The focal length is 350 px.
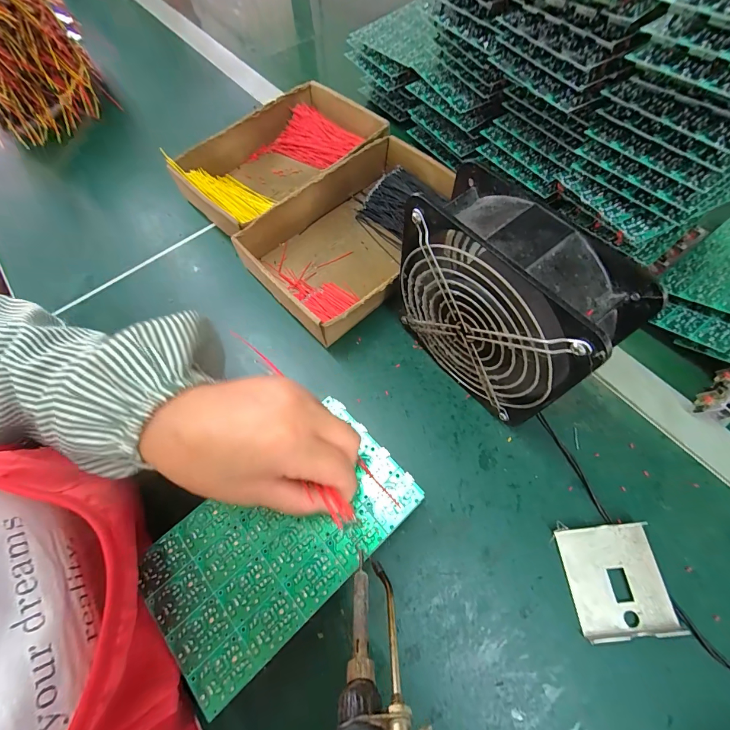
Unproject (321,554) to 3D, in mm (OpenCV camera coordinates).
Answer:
(-29, 125, 229)

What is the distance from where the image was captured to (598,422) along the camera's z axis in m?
0.300

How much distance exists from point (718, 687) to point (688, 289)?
31.1cm

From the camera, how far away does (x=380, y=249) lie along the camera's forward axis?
1.269ft

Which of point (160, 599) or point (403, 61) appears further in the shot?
point (403, 61)

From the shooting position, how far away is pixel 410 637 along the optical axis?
24.1cm

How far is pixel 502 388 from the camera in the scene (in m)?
0.263

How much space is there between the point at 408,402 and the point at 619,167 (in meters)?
0.270

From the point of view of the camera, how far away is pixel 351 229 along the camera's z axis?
1.317 ft

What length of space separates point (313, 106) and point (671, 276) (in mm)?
475

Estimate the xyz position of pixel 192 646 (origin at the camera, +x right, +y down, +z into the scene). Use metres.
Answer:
(-0.105, 0.171, 0.210)

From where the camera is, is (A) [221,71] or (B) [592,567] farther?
(A) [221,71]

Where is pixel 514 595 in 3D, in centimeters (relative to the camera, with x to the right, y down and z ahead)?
(10.9, 16.8, 25.1)

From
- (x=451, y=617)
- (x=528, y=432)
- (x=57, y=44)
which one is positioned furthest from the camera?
(x=57, y=44)

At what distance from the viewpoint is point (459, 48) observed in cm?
36.7

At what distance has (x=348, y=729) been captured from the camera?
13.9 centimetres

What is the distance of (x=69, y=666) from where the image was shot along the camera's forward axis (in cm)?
17.6

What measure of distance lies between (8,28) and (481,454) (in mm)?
784

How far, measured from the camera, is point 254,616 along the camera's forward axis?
0.216 metres

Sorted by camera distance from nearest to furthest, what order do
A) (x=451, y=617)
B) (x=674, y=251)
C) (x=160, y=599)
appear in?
(x=160, y=599)
(x=451, y=617)
(x=674, y=251)

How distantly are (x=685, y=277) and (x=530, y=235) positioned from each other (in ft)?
0.879

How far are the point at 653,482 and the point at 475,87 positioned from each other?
0.431 meters

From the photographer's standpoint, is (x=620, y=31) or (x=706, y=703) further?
(x=620, y=31)
